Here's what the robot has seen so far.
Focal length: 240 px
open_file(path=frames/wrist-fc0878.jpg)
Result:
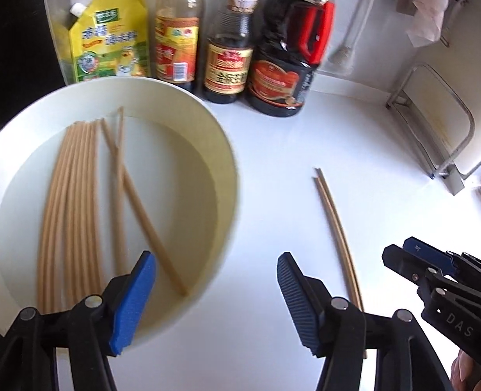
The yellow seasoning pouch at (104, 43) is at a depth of 10 inches.
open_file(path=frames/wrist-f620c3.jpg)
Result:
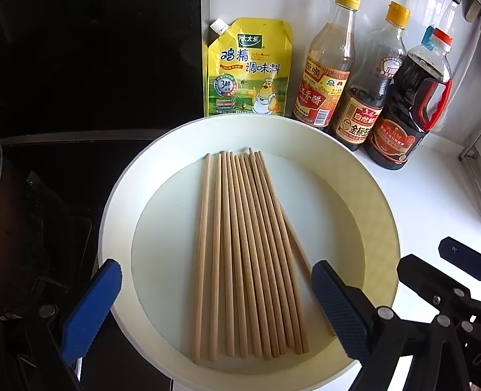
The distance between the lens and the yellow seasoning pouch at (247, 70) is 13 inches.
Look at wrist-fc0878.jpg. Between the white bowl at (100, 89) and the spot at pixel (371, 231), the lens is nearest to the white bowl at (100, 89).
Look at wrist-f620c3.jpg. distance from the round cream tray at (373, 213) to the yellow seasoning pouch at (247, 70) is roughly 10 inches
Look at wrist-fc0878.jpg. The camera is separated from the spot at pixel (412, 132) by 17 inches.
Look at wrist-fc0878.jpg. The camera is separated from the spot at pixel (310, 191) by 12 inches.
